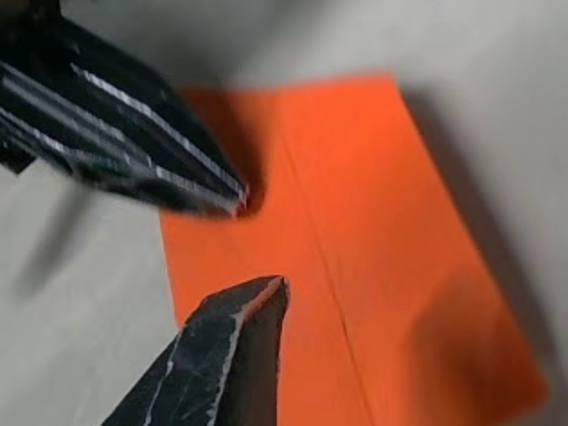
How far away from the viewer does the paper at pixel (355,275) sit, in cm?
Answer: roughly 14 centimetres
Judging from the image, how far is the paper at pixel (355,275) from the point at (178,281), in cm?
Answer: roughly 5 centimetres
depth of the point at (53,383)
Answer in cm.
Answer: roughly 17 centimetres
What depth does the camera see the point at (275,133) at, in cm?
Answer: roughly 17 centimetres
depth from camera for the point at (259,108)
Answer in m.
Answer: roughly 0.17 metres
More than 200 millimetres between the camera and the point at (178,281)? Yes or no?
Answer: no
